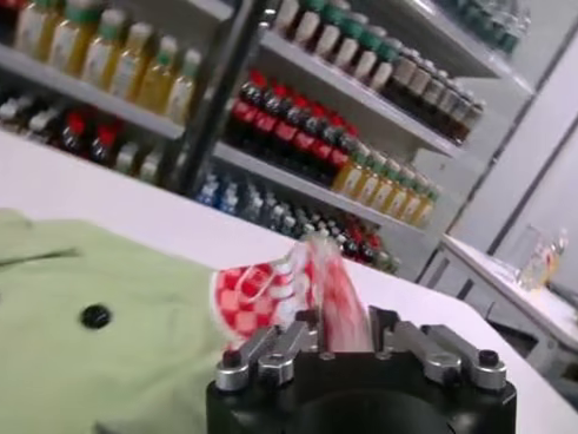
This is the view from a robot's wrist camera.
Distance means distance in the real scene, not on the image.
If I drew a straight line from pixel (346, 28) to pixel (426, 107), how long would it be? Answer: About 0.4 m.
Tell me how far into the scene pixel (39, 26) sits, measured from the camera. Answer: About 1.0 m.
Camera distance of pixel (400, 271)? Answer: About 1.6 m.
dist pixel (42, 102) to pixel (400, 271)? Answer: About 1.4 m.
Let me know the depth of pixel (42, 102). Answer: About 1.2 m.
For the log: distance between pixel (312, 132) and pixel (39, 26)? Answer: About 0.8 m.
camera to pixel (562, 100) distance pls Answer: About 2.1 m.
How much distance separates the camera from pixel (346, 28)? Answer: About 1.2 m.
